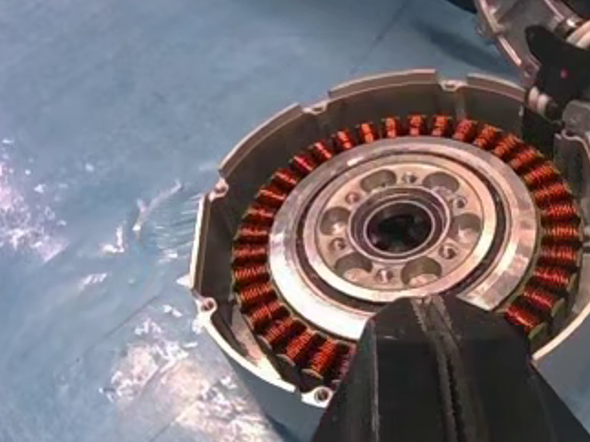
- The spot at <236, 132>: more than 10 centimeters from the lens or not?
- yep
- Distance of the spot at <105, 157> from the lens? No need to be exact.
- 25 centimeters
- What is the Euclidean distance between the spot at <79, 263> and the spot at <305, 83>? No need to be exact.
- 10 centimeters
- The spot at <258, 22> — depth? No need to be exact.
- 28 centimeters
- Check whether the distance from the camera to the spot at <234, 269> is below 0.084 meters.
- nope
